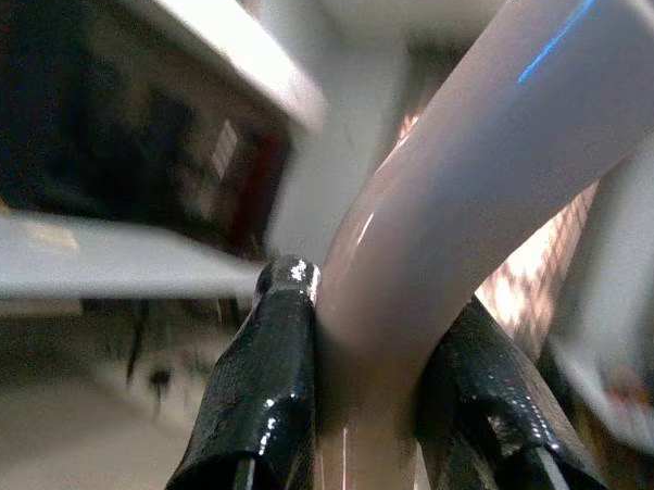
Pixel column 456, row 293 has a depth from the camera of 63 millimeters.
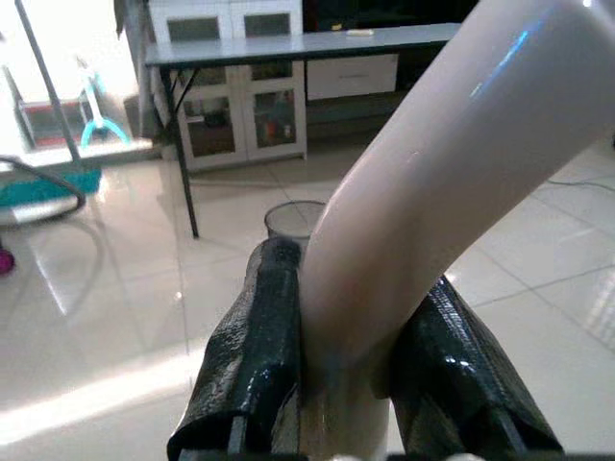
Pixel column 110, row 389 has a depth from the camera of 923 millimeters.
